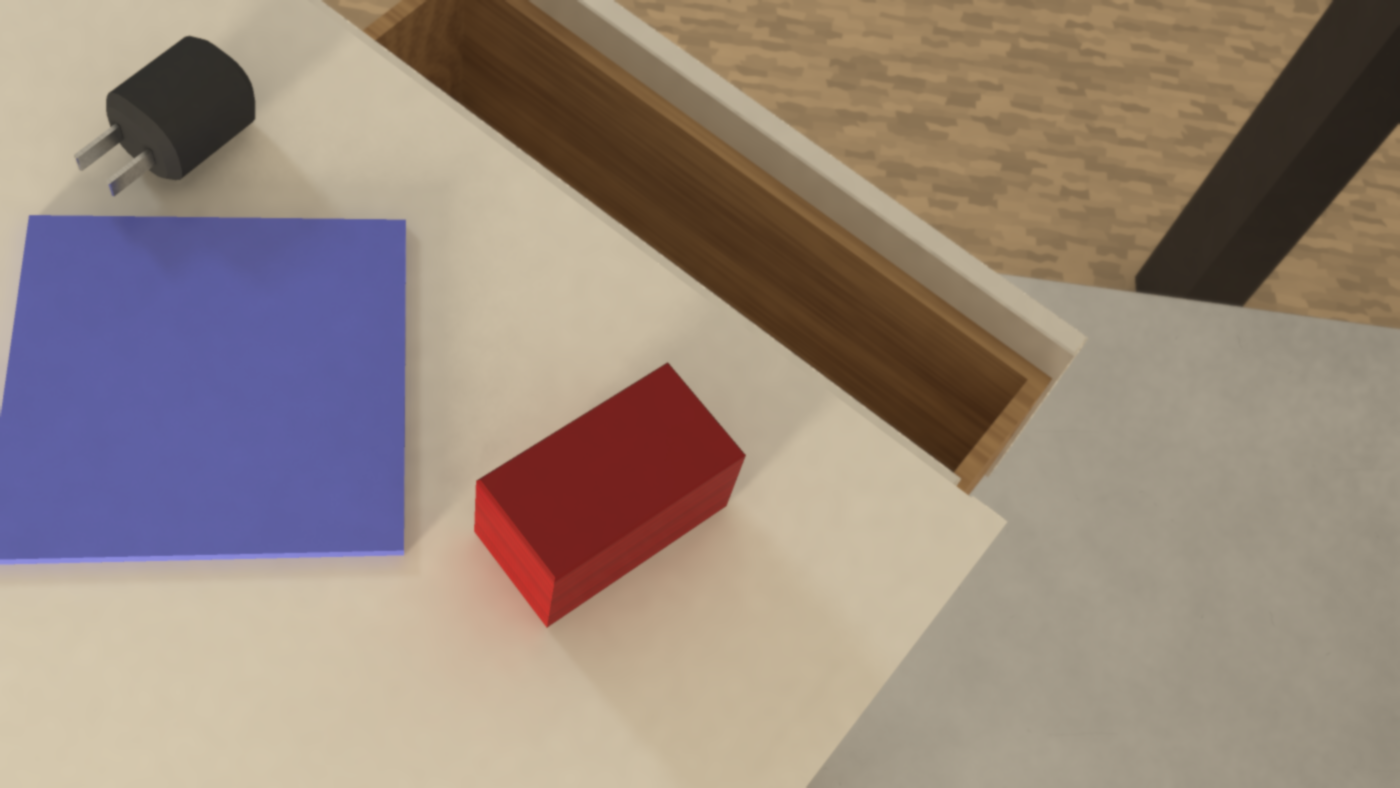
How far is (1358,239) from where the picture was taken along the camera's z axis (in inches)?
86.50

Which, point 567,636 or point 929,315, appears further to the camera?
point 929,315

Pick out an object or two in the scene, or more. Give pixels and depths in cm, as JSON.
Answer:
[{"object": "box", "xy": [606, 492], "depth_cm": 39.0}]

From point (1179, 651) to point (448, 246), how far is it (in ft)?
2.446

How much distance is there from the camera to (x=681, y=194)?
0.748 metres

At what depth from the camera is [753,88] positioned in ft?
7.122

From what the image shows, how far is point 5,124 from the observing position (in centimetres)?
45.5

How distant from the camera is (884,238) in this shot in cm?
68.3

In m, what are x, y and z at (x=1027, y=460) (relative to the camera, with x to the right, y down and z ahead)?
(0.232, 0.047, 1.103)

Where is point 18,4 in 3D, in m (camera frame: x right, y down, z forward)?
(-0.209, -0.119, 0.476)

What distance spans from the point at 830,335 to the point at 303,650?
40.1cm

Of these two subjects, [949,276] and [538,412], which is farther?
[949,276]

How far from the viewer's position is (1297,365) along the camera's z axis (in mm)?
1176

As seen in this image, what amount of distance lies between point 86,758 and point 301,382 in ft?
0.365

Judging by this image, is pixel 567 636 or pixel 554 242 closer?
pixel 567 636

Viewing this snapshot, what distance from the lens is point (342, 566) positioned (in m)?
0.406

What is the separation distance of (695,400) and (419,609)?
0.295 feet

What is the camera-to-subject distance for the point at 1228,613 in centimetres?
106.8
